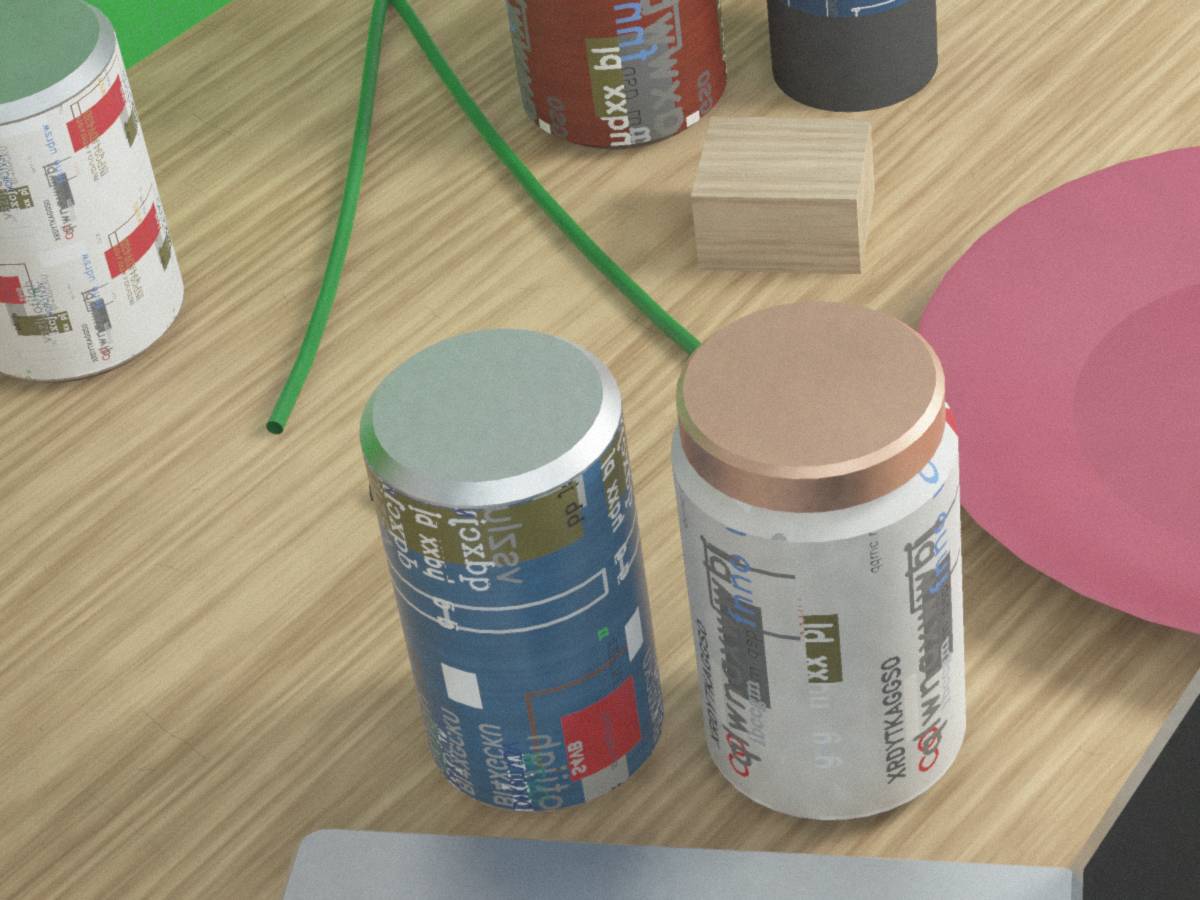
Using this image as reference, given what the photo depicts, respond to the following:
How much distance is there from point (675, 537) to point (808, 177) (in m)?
0.144

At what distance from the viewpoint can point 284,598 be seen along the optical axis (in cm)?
80.3

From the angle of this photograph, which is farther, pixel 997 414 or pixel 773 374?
pixel 997 414

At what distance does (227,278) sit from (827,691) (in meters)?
0.331

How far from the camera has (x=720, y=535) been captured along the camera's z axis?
653 mm

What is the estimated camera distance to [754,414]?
647mm

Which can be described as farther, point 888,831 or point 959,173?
point 959,173

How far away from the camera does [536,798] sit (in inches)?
28.35

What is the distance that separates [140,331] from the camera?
88.6cm

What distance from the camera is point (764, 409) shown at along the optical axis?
648 millimetres

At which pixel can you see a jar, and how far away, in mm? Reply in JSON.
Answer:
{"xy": [823, 557], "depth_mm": 644}

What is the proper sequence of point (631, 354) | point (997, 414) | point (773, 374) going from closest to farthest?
point (773, 374) → point (997, 414) → point (631, 354)

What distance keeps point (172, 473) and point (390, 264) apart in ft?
0.384

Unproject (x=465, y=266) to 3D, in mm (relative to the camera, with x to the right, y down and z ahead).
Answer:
(-46, -62, 913)

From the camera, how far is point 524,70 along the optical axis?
37.32 inches

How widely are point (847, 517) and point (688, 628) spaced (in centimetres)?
14.3

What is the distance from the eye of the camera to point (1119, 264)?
86.1cm

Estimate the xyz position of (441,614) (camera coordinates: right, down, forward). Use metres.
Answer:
(-0.040, 0.042, 0.680)
